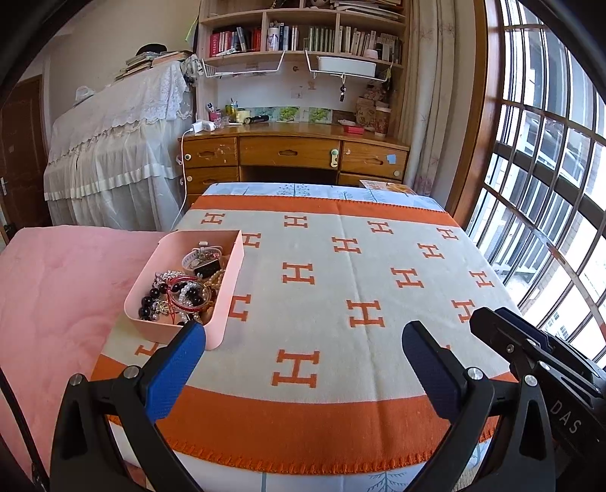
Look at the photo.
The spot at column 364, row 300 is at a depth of thirty-one centimetres.
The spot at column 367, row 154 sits one hundred one centimetres from the camera.
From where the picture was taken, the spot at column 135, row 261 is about fifty-three centimetres away.
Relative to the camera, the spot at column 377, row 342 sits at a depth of twenty-six centimetres.
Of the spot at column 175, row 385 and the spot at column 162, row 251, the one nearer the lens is the spot at column 175, row 385.
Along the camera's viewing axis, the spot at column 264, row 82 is one hundred twenty-one centimetres out.
